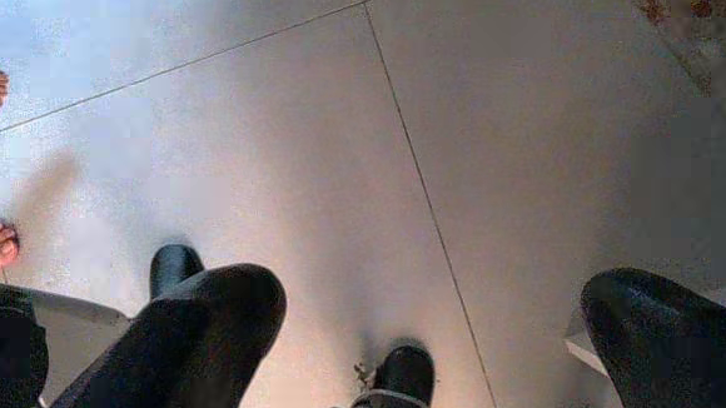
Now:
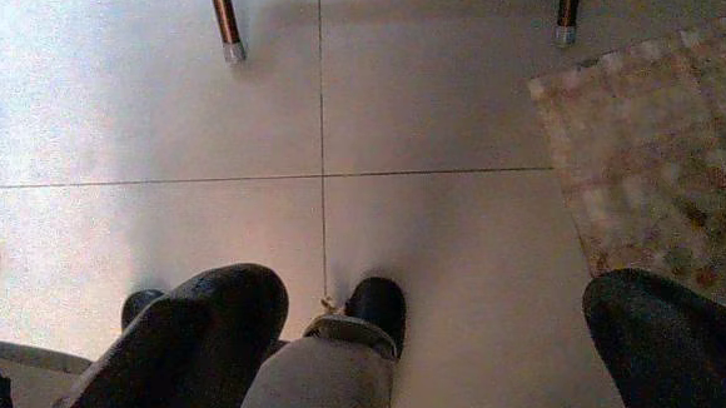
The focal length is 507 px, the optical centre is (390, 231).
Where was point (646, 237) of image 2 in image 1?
out of view
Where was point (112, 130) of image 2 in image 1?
[158, 26]
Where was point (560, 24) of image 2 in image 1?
out of view
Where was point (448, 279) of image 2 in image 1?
[509, 56]
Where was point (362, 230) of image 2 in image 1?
[414, 37]
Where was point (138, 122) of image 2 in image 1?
[180, 10]
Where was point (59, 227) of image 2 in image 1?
[134, 127]
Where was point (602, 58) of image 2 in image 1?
out of view
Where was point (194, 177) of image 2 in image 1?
[245, 41]
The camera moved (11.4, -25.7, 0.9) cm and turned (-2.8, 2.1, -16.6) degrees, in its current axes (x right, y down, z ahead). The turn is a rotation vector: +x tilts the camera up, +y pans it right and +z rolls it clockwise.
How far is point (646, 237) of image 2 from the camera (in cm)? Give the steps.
Same point in image 1: out of view, so can't triangulate
Depth ≈ 61.4 cm
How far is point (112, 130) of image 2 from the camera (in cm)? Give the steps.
Same point in image 1: (158, 26)
Lens distortion: small
With the camera's turn undone = (158, 26) rotated by (2.8, -2.1, 16.6) degrees = (205, -70)
Shift in y = -70 − 130 = -200 px
Pixels from centre = -70 − 231 = -301 px
Depth = (focal length × move down − pixels from centre × move ahead) / shift = (507 × (-25.7) − (-301) × 0.9) / (-200) = (-13029.9 − (-270.9)) / (-200) = -12759 / (-200) = 63.8 cm
